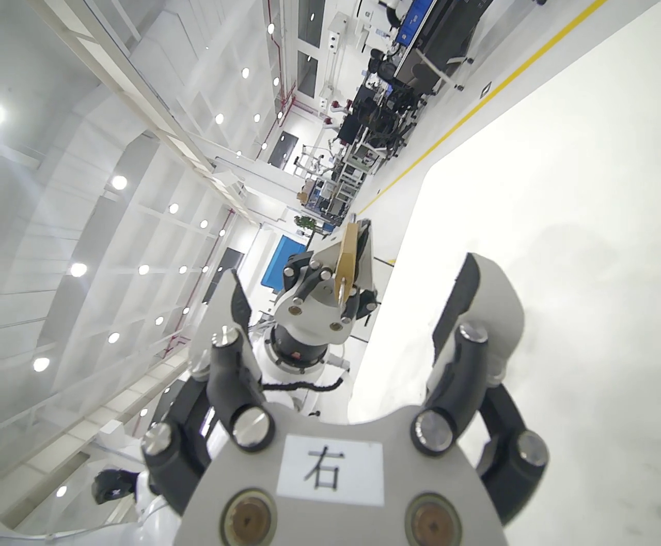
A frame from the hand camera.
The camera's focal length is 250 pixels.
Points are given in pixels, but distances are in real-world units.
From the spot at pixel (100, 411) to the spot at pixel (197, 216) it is 12.8 ft.
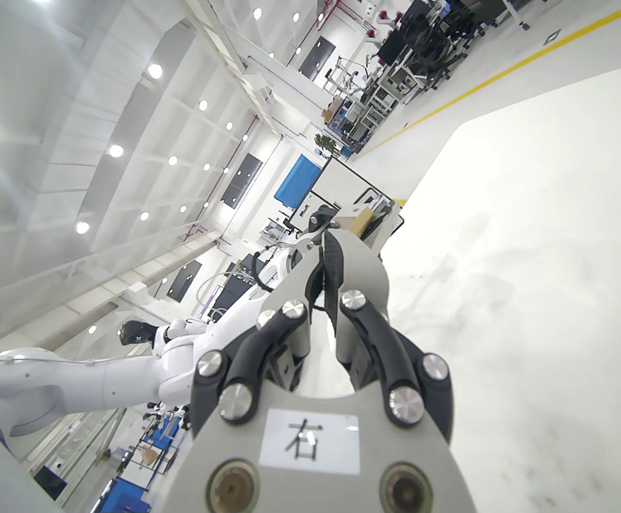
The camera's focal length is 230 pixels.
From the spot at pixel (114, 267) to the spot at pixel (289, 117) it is 16.9 ft.
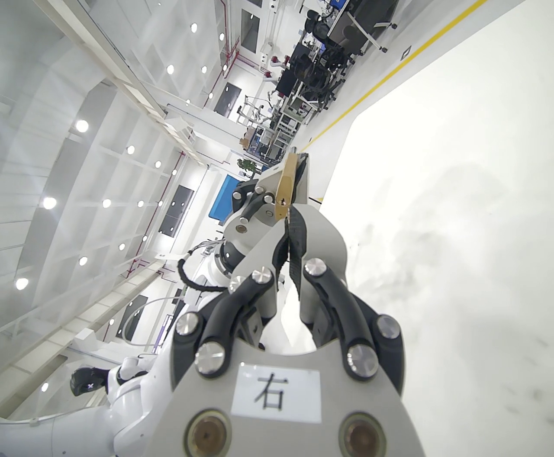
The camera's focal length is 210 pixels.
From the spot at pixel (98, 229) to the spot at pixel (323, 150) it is 15.1 ft.
